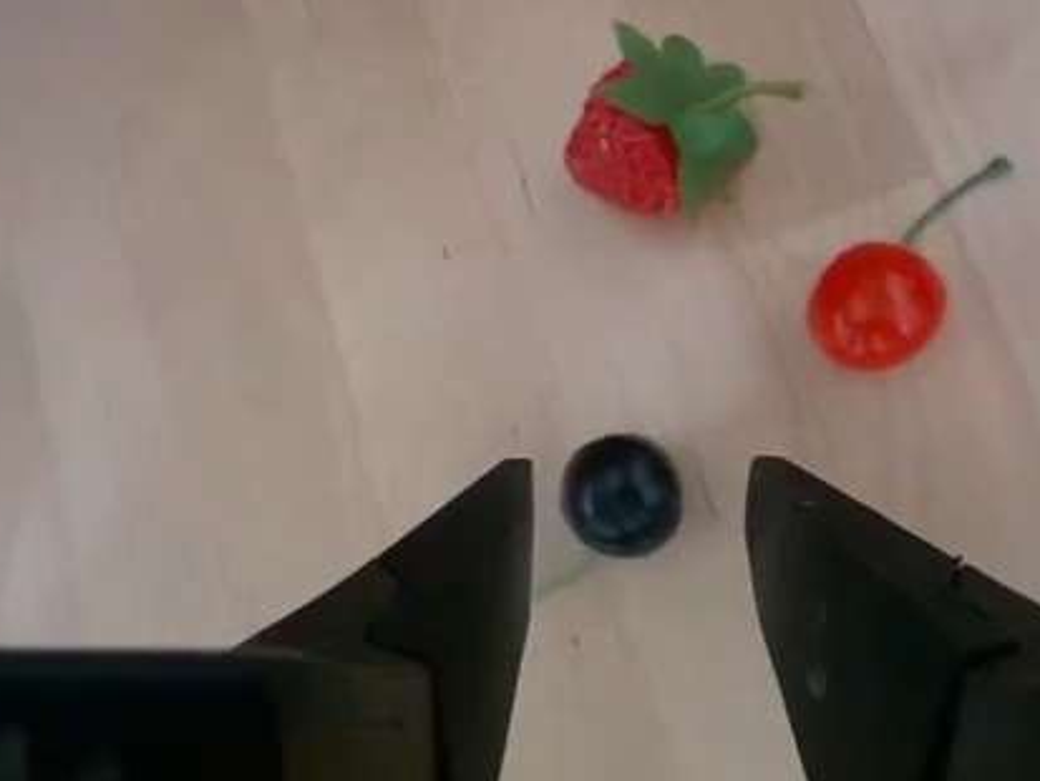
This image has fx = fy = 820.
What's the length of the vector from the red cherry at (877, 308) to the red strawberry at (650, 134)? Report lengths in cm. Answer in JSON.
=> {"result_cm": 5.3}
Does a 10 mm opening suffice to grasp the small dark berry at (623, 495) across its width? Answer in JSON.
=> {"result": false}
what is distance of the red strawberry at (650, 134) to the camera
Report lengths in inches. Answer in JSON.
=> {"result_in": 6.1}
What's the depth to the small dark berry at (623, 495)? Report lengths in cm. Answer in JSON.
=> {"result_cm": 15.4}
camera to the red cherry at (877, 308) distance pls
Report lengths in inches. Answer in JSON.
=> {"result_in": 5.7}
